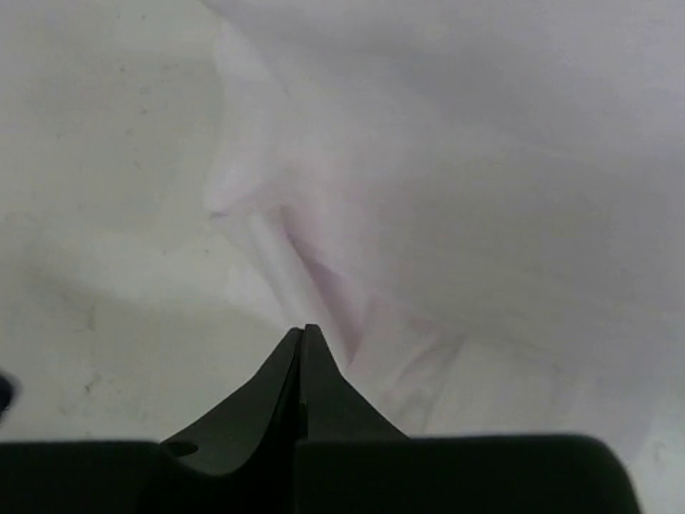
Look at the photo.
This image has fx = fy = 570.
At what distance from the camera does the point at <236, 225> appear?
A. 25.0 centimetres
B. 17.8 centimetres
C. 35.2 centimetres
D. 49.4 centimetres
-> A.
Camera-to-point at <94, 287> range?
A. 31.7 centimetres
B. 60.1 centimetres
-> A.
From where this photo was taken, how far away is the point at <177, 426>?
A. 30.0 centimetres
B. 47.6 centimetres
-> A.
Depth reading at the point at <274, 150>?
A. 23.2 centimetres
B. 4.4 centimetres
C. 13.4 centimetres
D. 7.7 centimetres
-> A.
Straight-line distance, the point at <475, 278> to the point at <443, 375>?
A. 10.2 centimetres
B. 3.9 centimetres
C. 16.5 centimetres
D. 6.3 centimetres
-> B.
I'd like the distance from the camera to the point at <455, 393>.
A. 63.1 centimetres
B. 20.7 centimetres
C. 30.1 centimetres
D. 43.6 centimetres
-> B.
